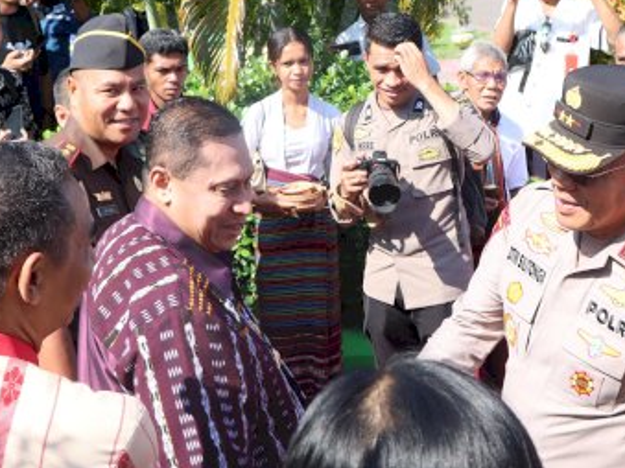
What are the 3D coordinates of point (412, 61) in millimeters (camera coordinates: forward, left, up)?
(4481, -403, 700)

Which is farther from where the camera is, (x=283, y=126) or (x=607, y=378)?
(x=283, y=126)

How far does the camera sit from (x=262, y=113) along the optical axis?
17.6 feet

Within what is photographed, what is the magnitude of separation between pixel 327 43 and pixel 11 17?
7.66ft

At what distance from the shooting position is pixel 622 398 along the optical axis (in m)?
2.53

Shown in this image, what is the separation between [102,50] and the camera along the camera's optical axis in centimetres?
390

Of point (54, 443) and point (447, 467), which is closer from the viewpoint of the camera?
point (447, 467)

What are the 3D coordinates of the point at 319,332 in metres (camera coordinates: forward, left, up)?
(4.82, -0.04, -0.42)

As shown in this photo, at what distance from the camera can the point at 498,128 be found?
5.33 metres

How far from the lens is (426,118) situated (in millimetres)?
4620

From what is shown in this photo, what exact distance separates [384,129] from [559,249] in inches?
82.5

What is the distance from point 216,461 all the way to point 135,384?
0.74ft

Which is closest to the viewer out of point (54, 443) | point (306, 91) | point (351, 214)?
point (54, 443)

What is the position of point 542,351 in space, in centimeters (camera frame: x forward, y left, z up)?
(265, -55, -28)

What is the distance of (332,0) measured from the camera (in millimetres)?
7962

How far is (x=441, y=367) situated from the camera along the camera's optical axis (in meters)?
1.46

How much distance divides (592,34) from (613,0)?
1.84ft

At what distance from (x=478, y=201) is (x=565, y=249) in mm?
2063

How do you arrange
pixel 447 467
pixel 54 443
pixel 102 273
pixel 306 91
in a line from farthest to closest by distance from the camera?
1. pixel 306 91
2. pixel 102 273
3. pixel 54 443
4. pixel 447 467

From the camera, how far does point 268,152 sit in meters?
5.29

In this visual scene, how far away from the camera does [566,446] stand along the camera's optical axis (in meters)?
2.57

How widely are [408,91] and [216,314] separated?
2.55m
